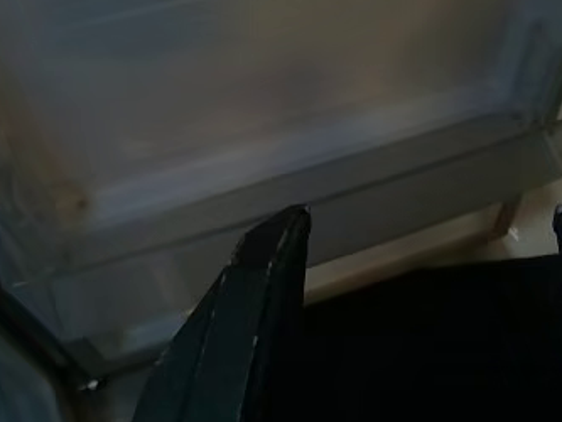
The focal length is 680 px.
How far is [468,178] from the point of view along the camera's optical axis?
1.846 feet

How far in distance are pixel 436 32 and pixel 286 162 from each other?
0.156m

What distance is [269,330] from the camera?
0.080 metres

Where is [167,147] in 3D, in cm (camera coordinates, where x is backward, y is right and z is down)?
(-51.0, -8.2, -4.7)

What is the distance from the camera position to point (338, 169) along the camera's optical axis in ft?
1.781

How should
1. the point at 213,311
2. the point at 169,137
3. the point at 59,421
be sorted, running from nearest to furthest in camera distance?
the point at 213,311 < the point at 169,137 < the point at 59,421

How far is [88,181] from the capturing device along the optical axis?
20.30 inches

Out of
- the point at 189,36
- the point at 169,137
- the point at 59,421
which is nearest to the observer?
the point at 189,36

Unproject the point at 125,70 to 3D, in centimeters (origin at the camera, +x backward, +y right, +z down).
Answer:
(-43.9, -9.7, -9.0)

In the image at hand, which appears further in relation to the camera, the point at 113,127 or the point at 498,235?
the point at 498,235

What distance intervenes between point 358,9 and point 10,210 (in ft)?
0.847

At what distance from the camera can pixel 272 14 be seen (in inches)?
16.95

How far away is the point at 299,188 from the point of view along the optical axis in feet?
1.758

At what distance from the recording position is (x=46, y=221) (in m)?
0.496

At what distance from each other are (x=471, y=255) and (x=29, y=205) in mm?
547

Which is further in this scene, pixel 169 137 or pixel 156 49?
pixel 169 137

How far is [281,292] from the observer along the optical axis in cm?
8.7

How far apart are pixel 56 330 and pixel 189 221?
0.379 ft

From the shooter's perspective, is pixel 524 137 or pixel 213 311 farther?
pixel 524 137

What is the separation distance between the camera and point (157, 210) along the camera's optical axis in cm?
53.7

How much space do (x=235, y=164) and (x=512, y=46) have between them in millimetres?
243

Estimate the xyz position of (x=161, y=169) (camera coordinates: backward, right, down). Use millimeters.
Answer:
(-529, -89, -32)
